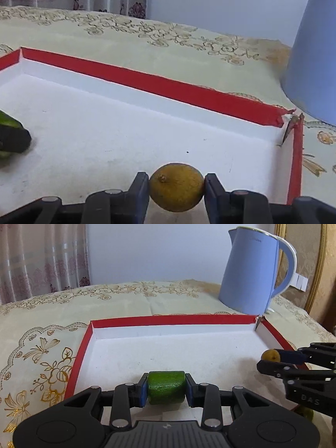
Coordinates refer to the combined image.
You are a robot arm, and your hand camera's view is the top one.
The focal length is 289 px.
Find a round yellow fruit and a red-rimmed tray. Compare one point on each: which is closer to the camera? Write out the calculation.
Round yellow fruit: at (176, 187), depth ≈ 12.8 cm
Red-rimmed tray: at (147, 86), depth ≈ 27.3 cm
Comparison: 12.8 < 27.3
Closer: round yellow fruit
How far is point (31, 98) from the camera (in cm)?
27.6
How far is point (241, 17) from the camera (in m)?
1.034
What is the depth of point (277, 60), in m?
0.442
